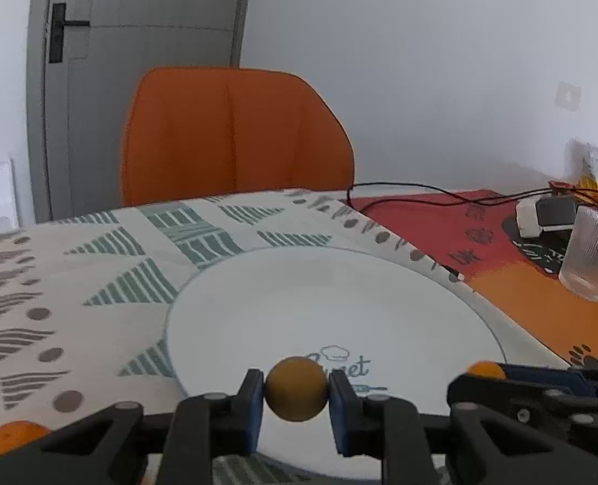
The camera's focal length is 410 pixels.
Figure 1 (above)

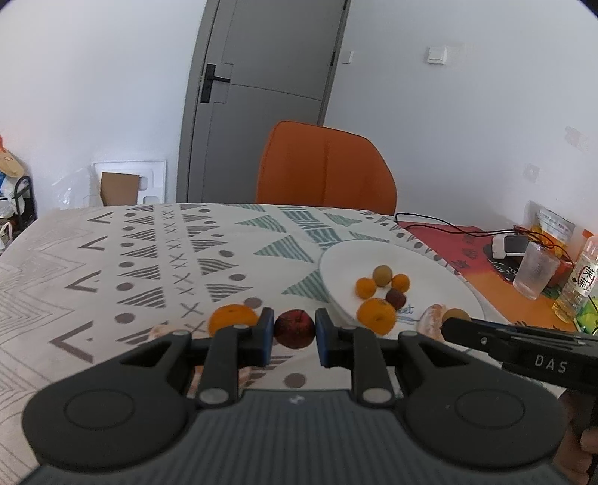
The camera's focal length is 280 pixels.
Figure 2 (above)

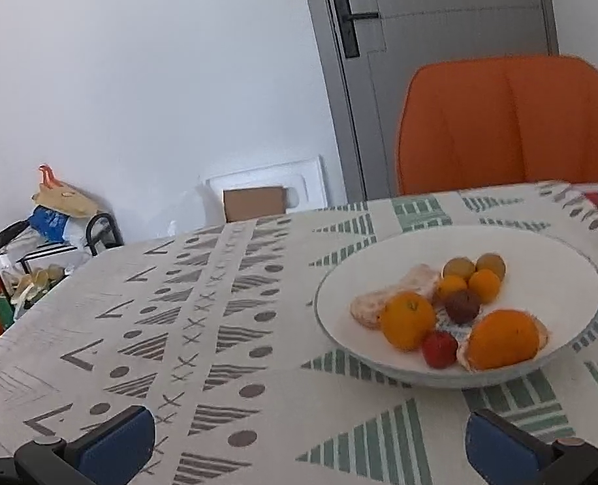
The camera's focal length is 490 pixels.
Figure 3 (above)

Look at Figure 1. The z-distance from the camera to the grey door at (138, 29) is 130.4 cm.
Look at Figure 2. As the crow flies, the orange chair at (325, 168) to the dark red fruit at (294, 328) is 75.0 cm.
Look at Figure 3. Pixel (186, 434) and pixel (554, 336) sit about 24.6 cm from each other.
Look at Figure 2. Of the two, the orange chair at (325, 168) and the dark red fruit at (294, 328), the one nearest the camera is the dark red fruit.
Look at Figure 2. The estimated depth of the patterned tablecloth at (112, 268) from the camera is 25.6 cm.
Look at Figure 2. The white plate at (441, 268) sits 34.4 cm from the camera.
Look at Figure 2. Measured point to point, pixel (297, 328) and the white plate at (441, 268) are 29.2 cm apart.
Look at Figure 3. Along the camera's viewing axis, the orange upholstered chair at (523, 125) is 79.9 cm out.
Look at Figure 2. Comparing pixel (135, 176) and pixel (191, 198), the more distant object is pixel (191, 198).
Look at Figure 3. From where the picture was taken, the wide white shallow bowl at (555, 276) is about 32.7 cm away.
